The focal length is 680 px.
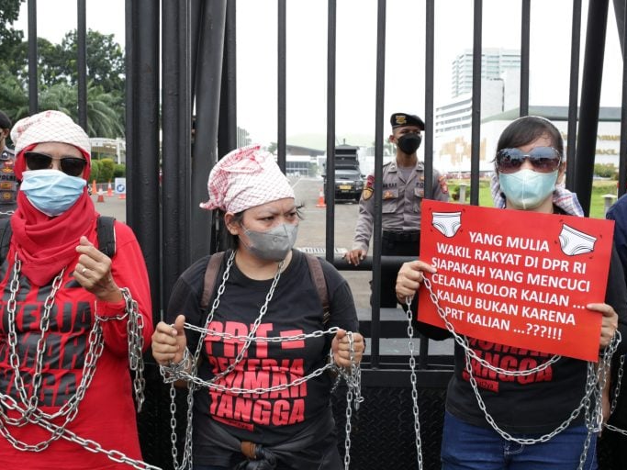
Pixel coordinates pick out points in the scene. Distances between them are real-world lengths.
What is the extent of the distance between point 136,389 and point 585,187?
8.32 ft

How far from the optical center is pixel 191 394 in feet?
7.36

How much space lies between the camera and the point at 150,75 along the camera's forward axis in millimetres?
2971

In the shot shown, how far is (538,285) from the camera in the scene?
2308mm

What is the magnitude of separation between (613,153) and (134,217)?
4330 cm

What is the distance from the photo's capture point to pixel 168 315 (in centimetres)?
236

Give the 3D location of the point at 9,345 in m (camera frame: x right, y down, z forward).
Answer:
(-1.01, 0.37, 2.27)

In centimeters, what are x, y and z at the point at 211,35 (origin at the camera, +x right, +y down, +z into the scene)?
(-46, -91, 309)

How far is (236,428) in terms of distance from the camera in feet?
7.25

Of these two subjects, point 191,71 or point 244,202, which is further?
point 191,71

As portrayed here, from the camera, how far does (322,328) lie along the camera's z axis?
7.54ft

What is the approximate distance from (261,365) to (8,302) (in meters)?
0.86

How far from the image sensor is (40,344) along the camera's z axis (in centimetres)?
222

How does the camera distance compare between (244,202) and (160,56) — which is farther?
(160,56)

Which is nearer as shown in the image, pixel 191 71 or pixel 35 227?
pixel 35 227

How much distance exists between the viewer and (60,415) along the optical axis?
2230 mm

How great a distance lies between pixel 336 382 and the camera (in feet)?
7.67

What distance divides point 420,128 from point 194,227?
242 cm

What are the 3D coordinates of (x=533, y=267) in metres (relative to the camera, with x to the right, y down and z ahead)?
(0.74, 0.11, 2.31)

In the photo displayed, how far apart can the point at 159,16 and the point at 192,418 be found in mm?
1731

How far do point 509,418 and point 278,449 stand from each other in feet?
2.55
